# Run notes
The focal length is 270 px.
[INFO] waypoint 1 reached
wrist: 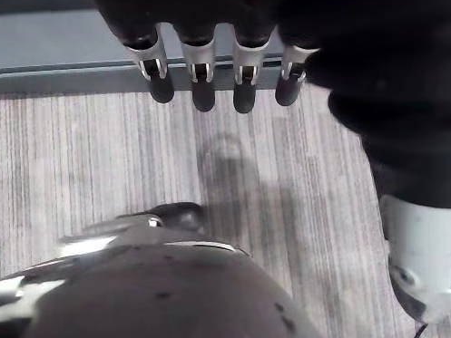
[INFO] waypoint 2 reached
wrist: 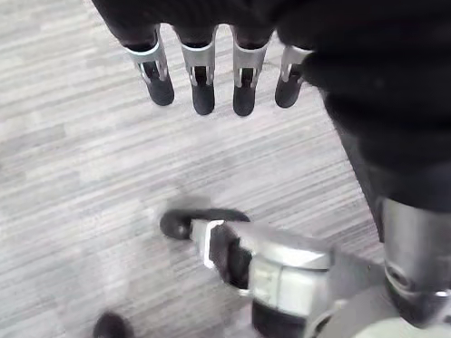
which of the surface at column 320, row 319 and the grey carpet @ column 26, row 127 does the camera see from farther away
the grey carpet @ column 26, row 127
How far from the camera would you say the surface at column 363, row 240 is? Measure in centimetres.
62.2 cm
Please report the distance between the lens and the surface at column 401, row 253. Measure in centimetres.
8.9 cm
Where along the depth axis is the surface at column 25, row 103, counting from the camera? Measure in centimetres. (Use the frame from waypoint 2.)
62.5 cm
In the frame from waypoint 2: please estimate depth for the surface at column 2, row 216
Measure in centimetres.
58.0 cm
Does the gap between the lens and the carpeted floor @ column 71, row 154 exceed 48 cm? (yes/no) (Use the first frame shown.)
yes
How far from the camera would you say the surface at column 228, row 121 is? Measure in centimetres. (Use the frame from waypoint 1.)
63.1 cm
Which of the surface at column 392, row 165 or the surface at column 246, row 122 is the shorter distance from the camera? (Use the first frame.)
the surface at column 392, row 165
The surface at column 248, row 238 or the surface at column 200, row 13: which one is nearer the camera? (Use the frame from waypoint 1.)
the surface at column 200, row 13
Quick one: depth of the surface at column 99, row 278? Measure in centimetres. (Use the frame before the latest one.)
17.1 cm
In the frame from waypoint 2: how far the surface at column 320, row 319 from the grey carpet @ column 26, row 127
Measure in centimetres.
67.9 cm
